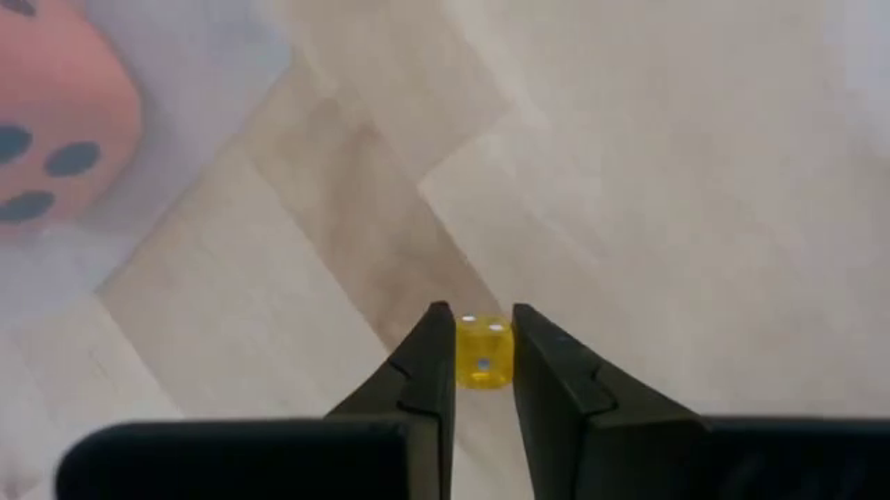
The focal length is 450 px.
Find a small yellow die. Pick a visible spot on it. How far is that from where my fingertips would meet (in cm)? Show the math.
Where the fingertips would meet: pixel (487, 325), depth ~ 10.9 cm
Small yellow die: pixel (484, 352), depth ~ 10.1 cm
Forward = object depth - fingertip depth = 10.1 - 10.9 = -0.8 cm
Right of the fingertips ~ -0.1 cm
Down from the fingertips ~ 0.5 cm
Straight-line distance = sqrt(forward**2 + right**2 + down**2) = sqrt((-0.8)**2 + (-0.1)**2 + 0.5**2) = 0.9 cm
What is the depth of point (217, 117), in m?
0.179
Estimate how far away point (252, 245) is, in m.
0.182
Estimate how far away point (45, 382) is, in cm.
19.6
